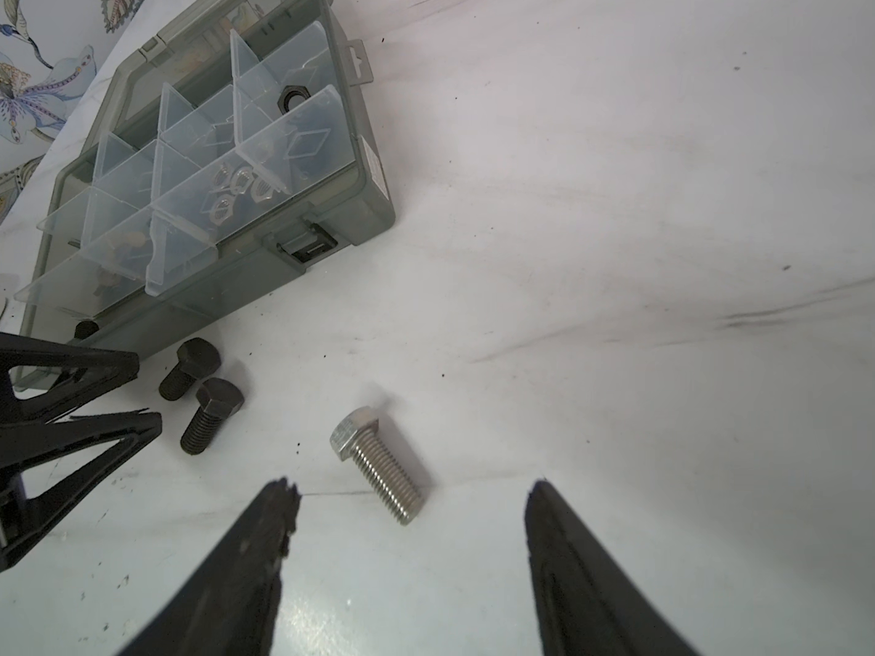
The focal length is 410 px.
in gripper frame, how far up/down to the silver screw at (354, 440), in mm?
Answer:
68 down
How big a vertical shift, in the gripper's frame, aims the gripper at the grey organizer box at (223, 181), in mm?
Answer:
13 up
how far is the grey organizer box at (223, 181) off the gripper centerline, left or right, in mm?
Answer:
113 left
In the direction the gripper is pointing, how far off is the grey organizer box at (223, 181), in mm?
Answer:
204
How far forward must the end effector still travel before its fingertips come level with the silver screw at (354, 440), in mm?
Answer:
78
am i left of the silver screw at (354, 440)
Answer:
No
